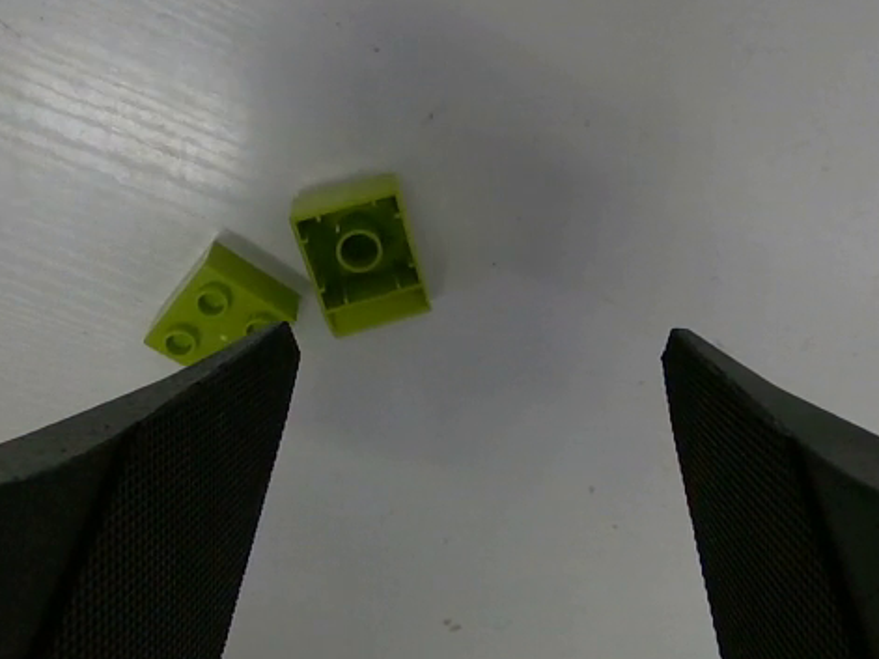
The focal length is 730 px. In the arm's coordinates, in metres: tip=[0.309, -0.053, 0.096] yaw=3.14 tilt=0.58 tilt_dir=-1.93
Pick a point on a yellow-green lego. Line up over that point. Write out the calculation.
Yellow-green lego: at (228, 297)
Spot straight below the gripper: (424, 212)
Offset right in the picture ≈ -0.059 m
Offset up in the picture ≈ -0.016 m
Picture right, in the arm's axes = (cos(yaw), sin(yaw)) = (cos(3.14), sin(3.14)) = (-1.000, 0.002)
Picture up, in the arm's axes = (-sin(yaw), cos(yaw)) = (-0.002, -1.000)
Move = offset right * picture right + offset up * picture up = -0.059 * (-1.000, 0.002) + (-0.016) * (-0.002, -1.000) = (0.059, 0.016) m
New position = tip + move = (0.309, -0.053) + (0.059, 0.016) = (0.368, -0.037) m
Distance to move = sqrt(0.059^2 + 0.016^2) = 0.061 m
Lined up to begin with (within 0.02 m)? 0.061 >= 0.02, so no
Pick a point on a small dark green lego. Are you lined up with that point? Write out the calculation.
Small dark green lego: at (351, 228)
Spot straight below the gripper: (424, 212)
Offset right in the picture ≈ -0.023 m
Offset up in the picture ≈ 0.003 m
Picture right, in the arm's axes = (cos(yaw), sin(yaw)) = (cos(3.14), sin(3.14)) = (-1.000, 0.002)
Picture up, in the arm's axes = (-sin(yaw), cos(yaw)) = (-0.002, -1.000)
Move = offset right * picture right + offset up * picture up = -0.023 * (-1.000, 0.002) + 0.003 * (-0.002, -1.000) = (0.023, -0.003) m
New position = tip + move = (0.309, -0.053) + (0.023, -0.003) = (0.332, -0.056) m
Distance to move = sqrt(0.023^2 + (-0.003)^2) = 0.023 m
Lined up (within 0.02 m)? 0.023 >= 0.02, so no
